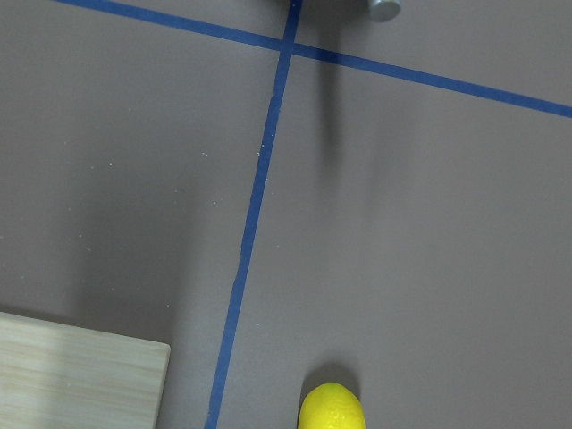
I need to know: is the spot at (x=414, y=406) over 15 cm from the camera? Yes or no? yes
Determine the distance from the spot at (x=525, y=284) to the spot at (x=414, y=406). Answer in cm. They're about 14.6 cm apart.
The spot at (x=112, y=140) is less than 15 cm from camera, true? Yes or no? no
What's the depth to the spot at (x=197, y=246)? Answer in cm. It's about 34.8 cm away.
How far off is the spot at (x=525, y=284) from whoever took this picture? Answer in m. It's 0.368 m away.
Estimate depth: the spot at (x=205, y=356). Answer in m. Its depth is about 0.348 m.
